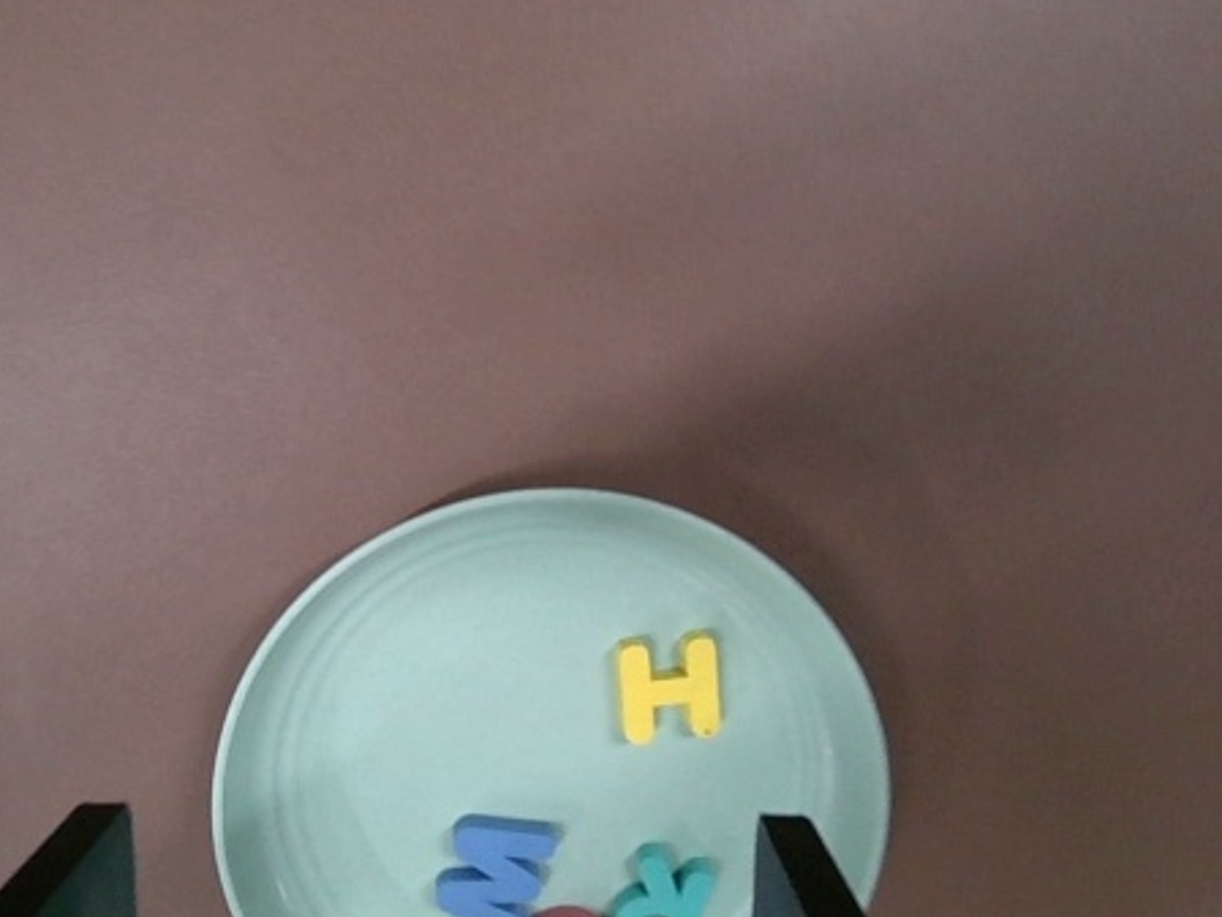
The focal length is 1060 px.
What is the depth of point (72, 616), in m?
0.323
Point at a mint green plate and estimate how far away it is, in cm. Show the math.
Pixel: (431, 687)
Edges: (213, 797), (888, 797)
Size in pixels = 888 − 213 = 675 px
Physical size ≈ 19.8 cm
Depth = focal length × physical size ÷ size in pixels = 1060 × 19.8 ÷ 675 = 31.1 cm
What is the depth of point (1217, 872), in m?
0.352
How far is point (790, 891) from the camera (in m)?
0.129
